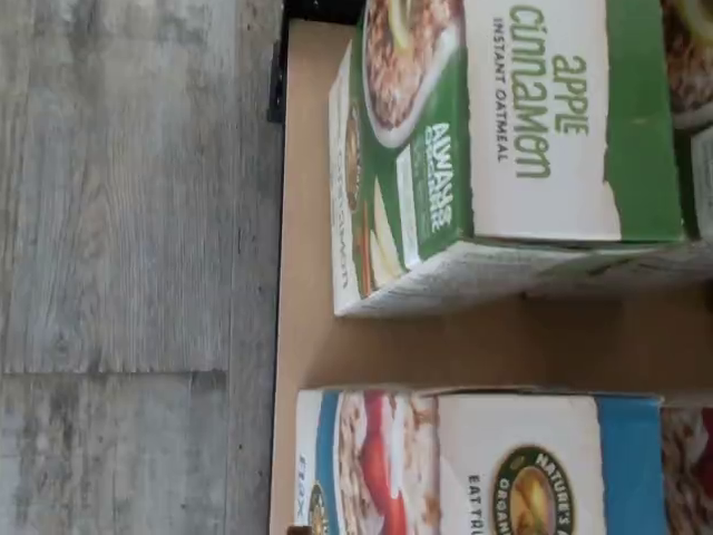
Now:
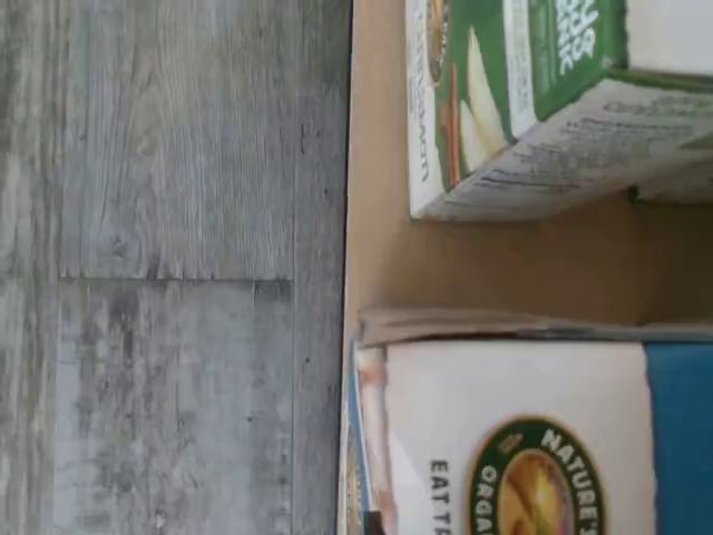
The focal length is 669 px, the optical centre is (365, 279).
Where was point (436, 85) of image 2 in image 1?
[352, 212]
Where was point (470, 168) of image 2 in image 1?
[378, 284]
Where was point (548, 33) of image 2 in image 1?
[425, 200]
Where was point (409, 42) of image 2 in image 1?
[332, 170]
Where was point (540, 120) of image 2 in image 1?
[423, 260]
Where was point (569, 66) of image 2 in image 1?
[437, 228]
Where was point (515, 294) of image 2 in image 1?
[426, 383]
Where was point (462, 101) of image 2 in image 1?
[371, 231]
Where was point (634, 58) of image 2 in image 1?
[477, 229]
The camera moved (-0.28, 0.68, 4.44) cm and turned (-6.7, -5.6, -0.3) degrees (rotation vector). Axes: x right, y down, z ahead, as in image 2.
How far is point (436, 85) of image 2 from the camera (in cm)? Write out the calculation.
In image 1: (352, 212)
Lens distortion: small
Corrected for the turn = (352, 212) rotated by (6.7, 5.6, 0.3) degrees = (419, 131)
Shift in y = 131 - 85 = 46 px
Pixels from centre = 131 - 279 = -148 px
Depth = (focal length · move down - pixels from centre · move ahead) / shift = (669 · 0.68 - (-148) · 4.44) / 46 = (454.92 - (-657.12)) / 46 = 1112.04 / 46 = 24.2 cm
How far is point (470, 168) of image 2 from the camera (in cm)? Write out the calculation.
In image 1: (378, 284)
Lens distortion: small
Corrected for the turn = (378, 284) rotated by (6.7, 5.6, 0.3) degrees = (444, 205)
Shift in y = 205 - 168 = 37 px
Pixels from centre = 205 - 279 = -74 px
Depth = (focal length · move down - pixels from centre · move ahead) / shift = (669 · 0.68 - (-74) · 4.44) / 37 = (454.92 - (-328.56)) / 37 = 783.48 / 37 = 21.2 cm
